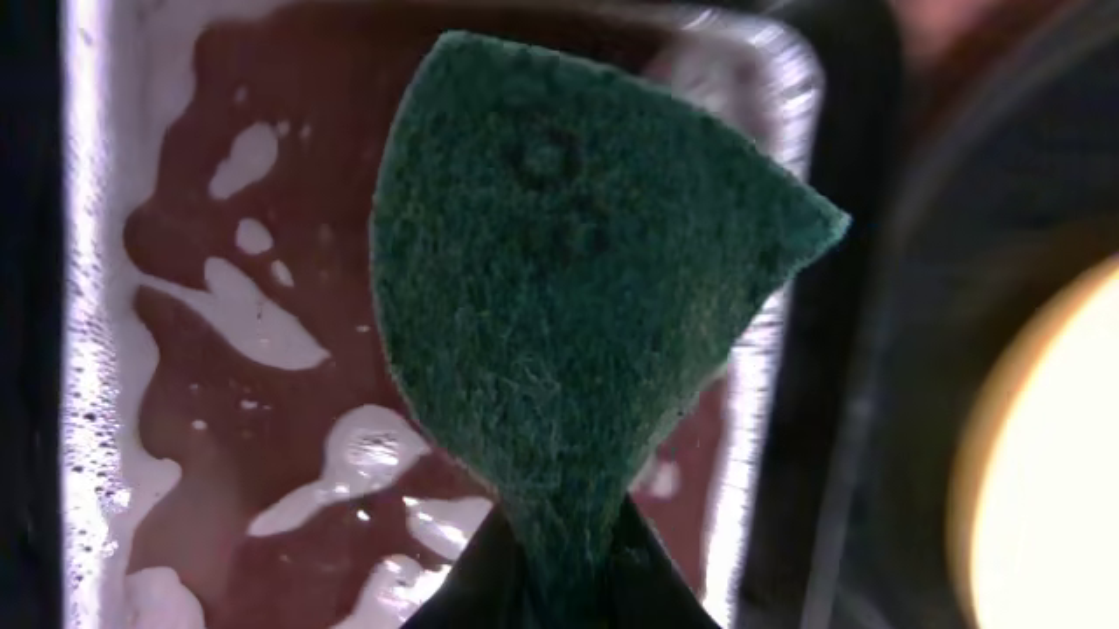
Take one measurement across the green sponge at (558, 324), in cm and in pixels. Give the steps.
Real span ≈ 5.5 cm
Edge pixels: (377, 209), (687, 406)
Span in the image = sqrt((687 - 377)^2 + (406 - 209)^2) = 367 px
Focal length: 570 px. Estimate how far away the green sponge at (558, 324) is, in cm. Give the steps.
Depth = focal length * real span / span in the image = 570 * 5.5 / 367 = 8.5 cm
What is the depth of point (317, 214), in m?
0.13
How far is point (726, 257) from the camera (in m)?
0.08
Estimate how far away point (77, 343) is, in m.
0.13
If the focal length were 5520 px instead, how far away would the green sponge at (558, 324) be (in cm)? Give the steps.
Depth = focal length * real span / span in the image = 5520 * 5.5 / 367 = 82.7 cm
